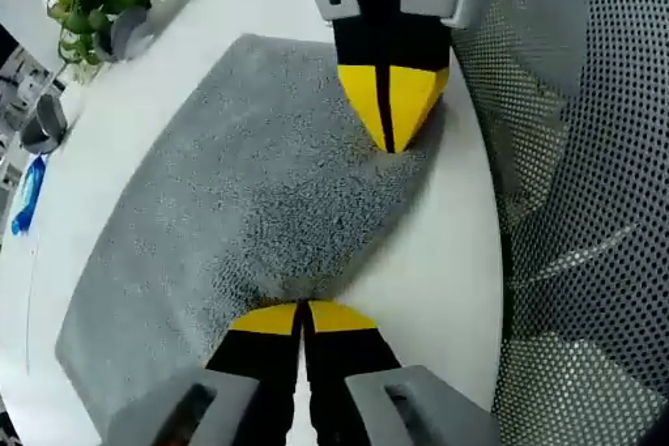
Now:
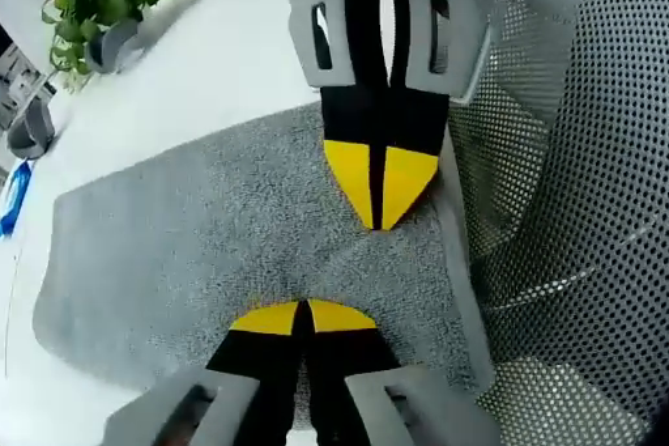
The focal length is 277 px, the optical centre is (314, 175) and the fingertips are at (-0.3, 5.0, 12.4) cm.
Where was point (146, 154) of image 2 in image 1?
[158, 132]
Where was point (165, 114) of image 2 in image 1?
[179, 93]
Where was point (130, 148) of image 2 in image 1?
[144, 130]
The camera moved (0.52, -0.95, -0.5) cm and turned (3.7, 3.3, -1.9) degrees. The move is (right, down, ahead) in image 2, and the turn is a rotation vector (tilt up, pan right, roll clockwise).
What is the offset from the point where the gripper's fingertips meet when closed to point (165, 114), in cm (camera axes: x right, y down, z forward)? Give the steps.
Same point in image 1: (179, 93)
Lens distortion: too large to triangulate
Depth ≈ 25.9 cm
Right of the camera ≈ -15.8 cm
Down from the camera ≈ -6.5 cm
From the fingertips = (right, down, depth) − fingertips = (-15.8, -6.5, 25.9) − (-0.3, 5.0, 12.4) = (-15.5, -11.5, 13.5) cm
Between the fingers? no
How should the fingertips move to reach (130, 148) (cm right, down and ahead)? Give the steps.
Same point in image 1: (144, 130)
Lens distortion: too large to triangulate
Depth ≈ 25.0 cm
Right of the camera ≈ -19.9 cm
Down from the camera ≈ -2.9 cm
From the fingertips = (right, down, depth) − fingertips = (-19.9, -2.9, 25.0) − (-0.3, 5.0, 12.4) = (-19.6, -7.9, 12.6) cm
Between the fingers? no
